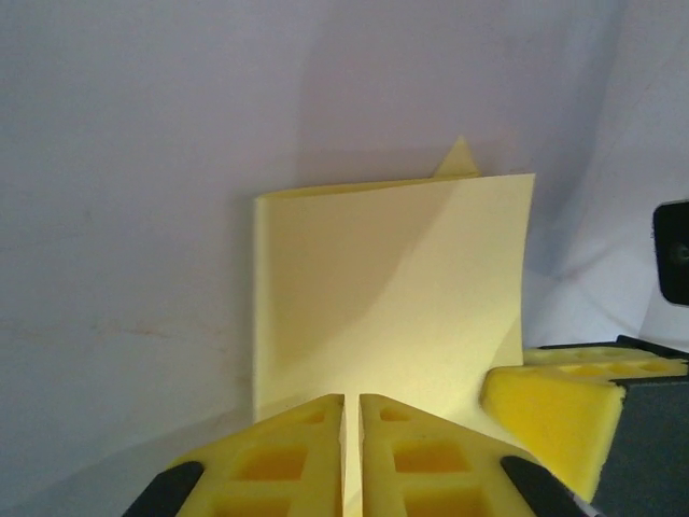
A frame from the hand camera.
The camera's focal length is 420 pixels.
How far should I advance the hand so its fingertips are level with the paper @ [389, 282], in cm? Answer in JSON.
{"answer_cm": 2.5}
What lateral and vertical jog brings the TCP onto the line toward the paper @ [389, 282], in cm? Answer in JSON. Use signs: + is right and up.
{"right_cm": 0.9, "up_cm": 2.0}
